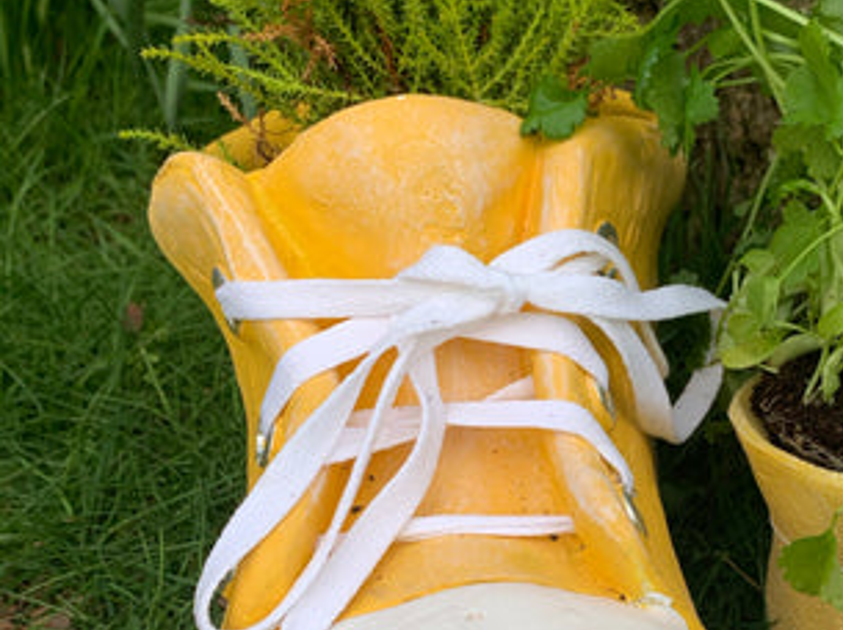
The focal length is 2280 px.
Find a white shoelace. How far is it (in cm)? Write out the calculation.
Pixel: (410, 344)
Edges: (194, 598), (692, 288)
Apparent span = √((692 - 194)² + (598 - 288)²) = 587 px
Real span ≈ 16.9 cm
Distance = focal length · real span / apparent span = 2280 · 16.9 / 587 = 65.6 cm
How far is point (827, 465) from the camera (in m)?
0.693
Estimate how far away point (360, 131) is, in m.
0.663
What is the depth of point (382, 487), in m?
0.660
